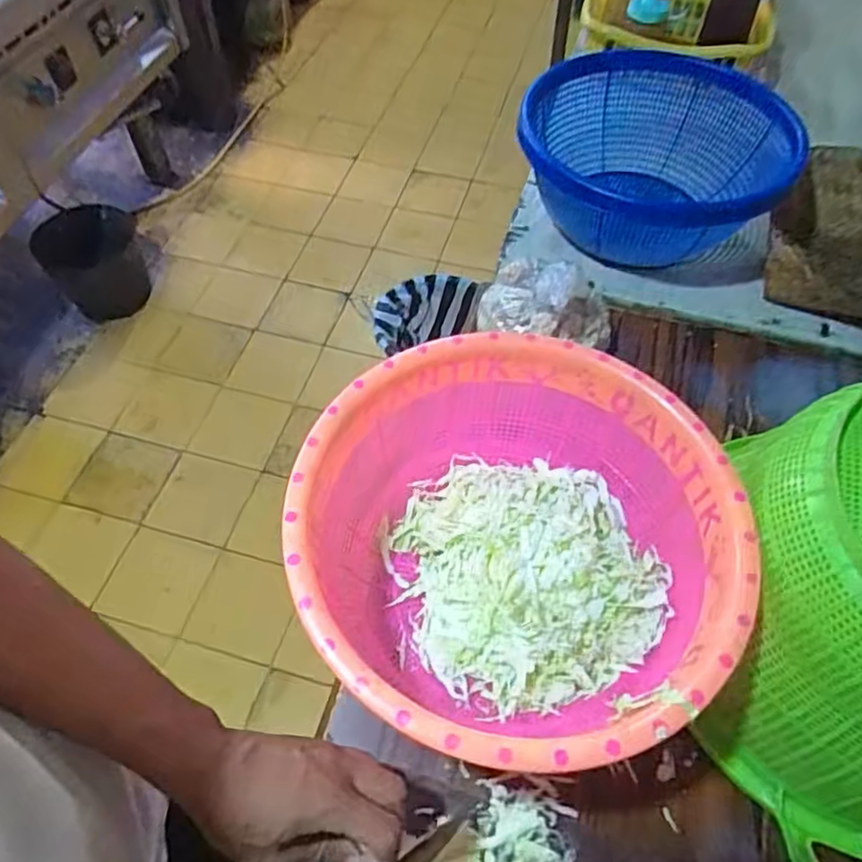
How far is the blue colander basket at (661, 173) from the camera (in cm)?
75.4
